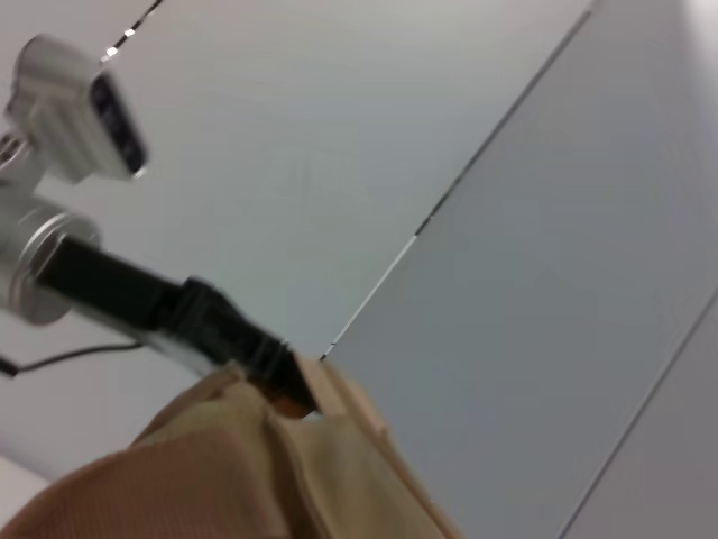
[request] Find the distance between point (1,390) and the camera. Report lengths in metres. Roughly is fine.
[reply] 0.71
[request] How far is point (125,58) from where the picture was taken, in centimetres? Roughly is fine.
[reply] 72
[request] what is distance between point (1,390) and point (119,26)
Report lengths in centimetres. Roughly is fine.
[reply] 40
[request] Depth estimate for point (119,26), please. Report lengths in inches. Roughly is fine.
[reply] 28
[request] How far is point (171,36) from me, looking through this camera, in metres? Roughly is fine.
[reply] 0.73
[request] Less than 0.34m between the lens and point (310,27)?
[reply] No.
